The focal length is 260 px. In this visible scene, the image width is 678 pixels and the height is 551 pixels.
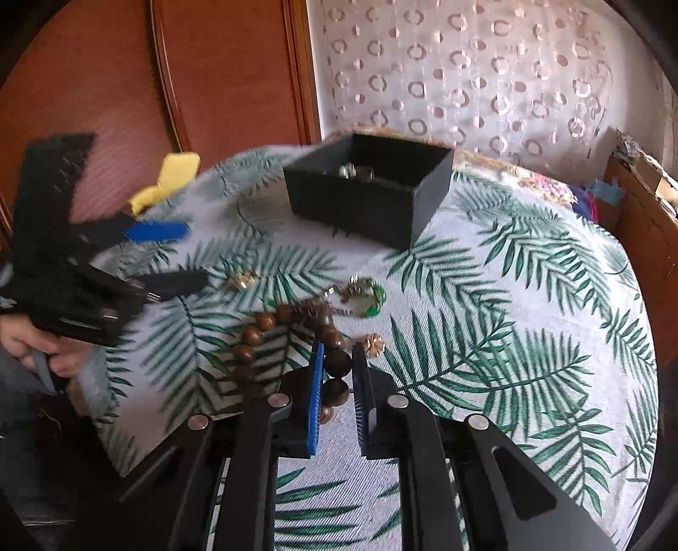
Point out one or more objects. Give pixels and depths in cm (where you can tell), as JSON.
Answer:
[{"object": "gold ring", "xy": [241, 279]}, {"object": "black box", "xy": [368, 186], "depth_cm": 18.2}, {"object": "yellow cloth", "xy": [169, 178], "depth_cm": 52.4}, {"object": "brown bead bracelet", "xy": [263, 324]}]

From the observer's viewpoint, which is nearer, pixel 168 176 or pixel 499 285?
pixel 499 285

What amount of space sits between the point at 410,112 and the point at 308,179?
2024mm

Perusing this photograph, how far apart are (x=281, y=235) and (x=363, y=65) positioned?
2.15 meters

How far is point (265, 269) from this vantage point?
0.683ft

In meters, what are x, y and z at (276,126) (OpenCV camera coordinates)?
(-0.304, -0.782, 1.083)

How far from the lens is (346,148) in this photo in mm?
278

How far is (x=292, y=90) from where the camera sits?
3.443 feet

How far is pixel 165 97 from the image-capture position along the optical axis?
0.56 metres

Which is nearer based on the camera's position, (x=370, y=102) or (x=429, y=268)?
(x=429, y=268)

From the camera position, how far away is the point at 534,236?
0.687 ft

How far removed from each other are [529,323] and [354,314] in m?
0.13

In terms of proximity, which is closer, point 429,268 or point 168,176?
point 429,268

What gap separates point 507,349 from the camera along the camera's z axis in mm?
138

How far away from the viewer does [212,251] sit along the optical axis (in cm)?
23.5

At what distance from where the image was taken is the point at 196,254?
23.5cm

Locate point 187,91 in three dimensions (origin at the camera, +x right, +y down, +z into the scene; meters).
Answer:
(-0.539, -0.695, 0.616)

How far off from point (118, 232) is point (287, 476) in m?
0.21
